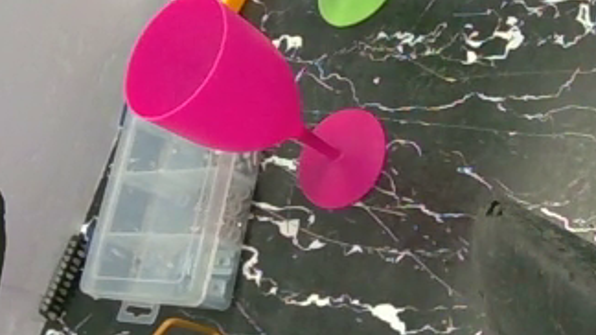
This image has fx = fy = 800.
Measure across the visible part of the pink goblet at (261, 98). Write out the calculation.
Real size ≈ 18.5 cm
Edge pixels: (140, 38), (384, 160)
Size in the image = √((384 - 140)² + (160 - 38)²) = 273 px
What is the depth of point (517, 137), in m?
0.478
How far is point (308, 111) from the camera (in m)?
0.607
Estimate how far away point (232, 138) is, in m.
0.467
